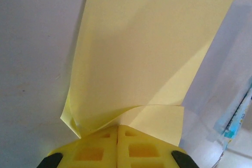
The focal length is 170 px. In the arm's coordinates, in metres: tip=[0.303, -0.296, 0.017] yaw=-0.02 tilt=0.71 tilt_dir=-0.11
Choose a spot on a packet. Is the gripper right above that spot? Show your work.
Packet: pixel (236, 116)
Spot straight below the gripper: (116, 133)
Gap right in the picture: about 0.324 m
Gap up in the picture: about -0.186 m, after correcting for the viewing angle (in raw pixels, the point is above the landing spot)
Picture right, in the arm's axes = (cos(yaw), sin(yaw)) = (cos(-0.02), sin(-0.02)) = (1.000, -0.020)
Picture up, in the arm's axes = (-sin(yaw), cos(yaw)) = (0.020, 1.000)
Move = gap right * picture right + gap up * picture up = 0.324 * (1.000, -0.020) + (-0.186) * (0.020, 1.000) = (0.320, -0.192) m
Target = tip + move = (0.303, -0.296) + (0.320, -0.192) = (0.623, -0.488) m
Length of the move = sqrt(0.320^2 + (-0.192)^2) = 0.373 m
Lined up (within 0.02 m)? 0.373 >= 0.02, so no
